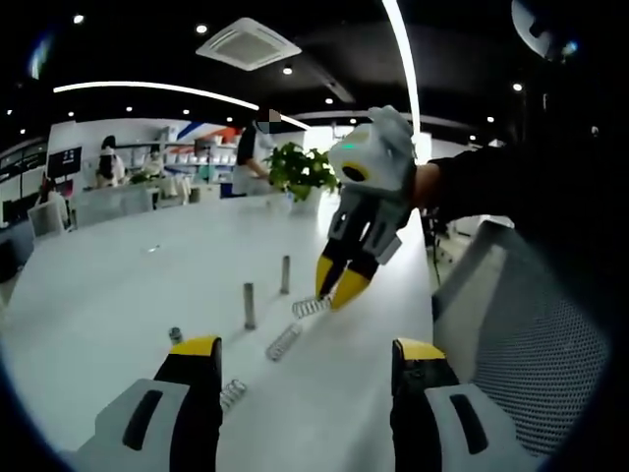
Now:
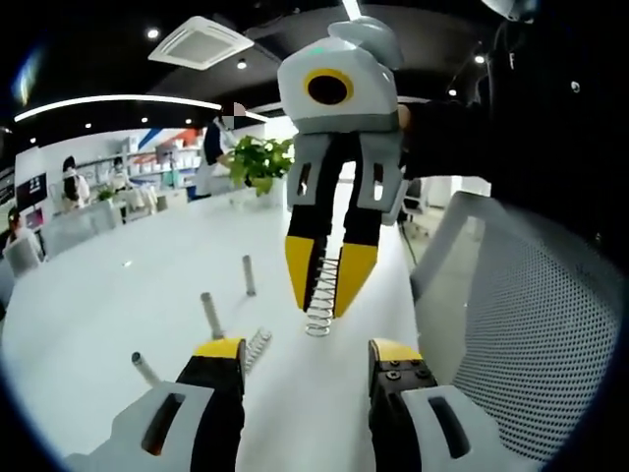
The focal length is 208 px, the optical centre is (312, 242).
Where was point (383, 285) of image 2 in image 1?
[407, 301]
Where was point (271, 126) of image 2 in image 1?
[311, 134]
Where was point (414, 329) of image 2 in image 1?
[431, 341]
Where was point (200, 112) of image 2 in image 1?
[243, 112]
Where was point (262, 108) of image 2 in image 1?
[304, 116]
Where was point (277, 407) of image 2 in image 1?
[300, 395]
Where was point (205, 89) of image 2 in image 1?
[249, 90]
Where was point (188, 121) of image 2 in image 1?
[229, 119]
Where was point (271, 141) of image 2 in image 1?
[313, 150]
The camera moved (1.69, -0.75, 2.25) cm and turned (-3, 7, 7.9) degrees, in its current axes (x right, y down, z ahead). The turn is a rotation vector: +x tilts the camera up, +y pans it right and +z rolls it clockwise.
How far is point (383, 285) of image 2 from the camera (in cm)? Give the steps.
In image 1: (407, 301)
Lens distortion: too large to triangulate
Estimated depth ≈ 30.3 cm
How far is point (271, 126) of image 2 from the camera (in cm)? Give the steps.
In image 1: (311, 134)
Lens distortion: too large to triangulate
Estimated depth ≈ 450.6 cm
